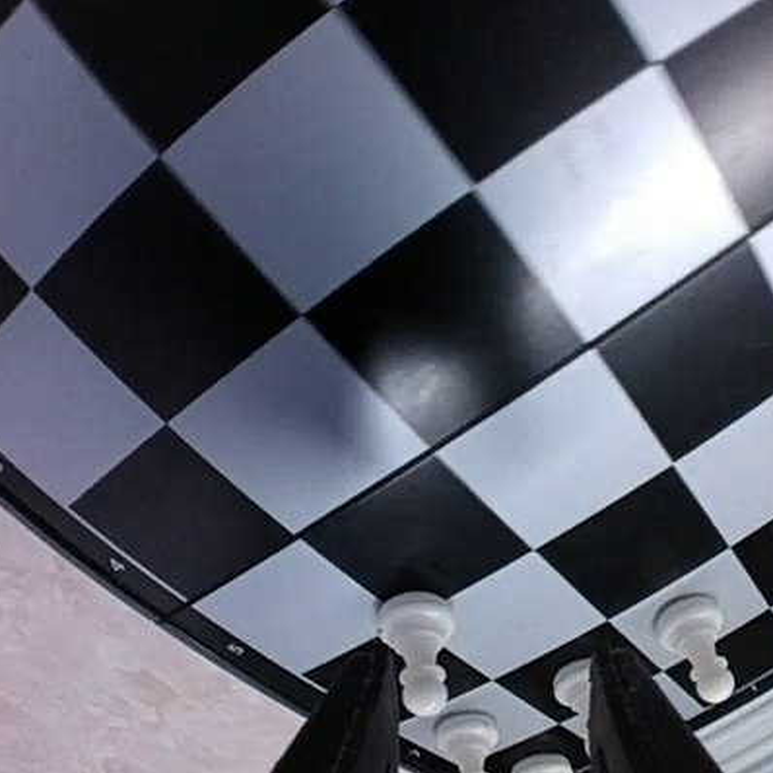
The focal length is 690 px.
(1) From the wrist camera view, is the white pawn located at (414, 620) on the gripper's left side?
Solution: yes
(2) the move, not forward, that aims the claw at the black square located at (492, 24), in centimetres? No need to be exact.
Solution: 0 centimetres to the right, then 9 centimetres up
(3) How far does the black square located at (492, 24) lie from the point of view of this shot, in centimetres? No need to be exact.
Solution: 8 centimetres
